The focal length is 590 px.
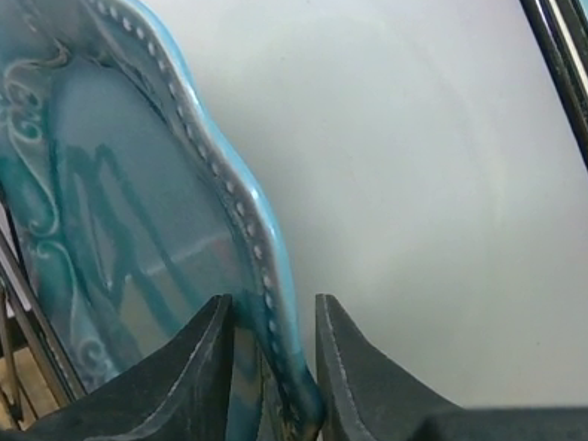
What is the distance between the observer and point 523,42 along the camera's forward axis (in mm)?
115

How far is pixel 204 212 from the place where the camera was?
157 mm

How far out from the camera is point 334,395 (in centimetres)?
8.4

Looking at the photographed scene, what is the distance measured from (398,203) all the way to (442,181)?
1.6 cm

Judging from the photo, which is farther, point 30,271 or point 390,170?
point 30,271

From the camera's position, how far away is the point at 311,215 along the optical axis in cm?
17.8

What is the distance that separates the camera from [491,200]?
0.427 ft

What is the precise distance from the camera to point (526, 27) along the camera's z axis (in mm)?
114

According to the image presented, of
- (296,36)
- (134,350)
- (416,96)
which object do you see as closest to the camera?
(416,96)

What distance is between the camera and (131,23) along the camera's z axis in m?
0.134

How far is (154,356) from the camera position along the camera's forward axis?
0.332ft

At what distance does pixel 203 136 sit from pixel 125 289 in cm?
10.1

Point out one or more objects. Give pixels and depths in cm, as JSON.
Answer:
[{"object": "white plate", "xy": [411, 169], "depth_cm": 14.6}]

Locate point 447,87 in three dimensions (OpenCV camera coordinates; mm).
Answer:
(34, -30, 131)

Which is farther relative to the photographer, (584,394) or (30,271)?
(30,271)

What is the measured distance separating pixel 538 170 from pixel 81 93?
0.141 m

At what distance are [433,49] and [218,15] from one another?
82 mm

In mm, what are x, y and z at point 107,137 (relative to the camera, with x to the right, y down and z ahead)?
(-59, -26, 187)
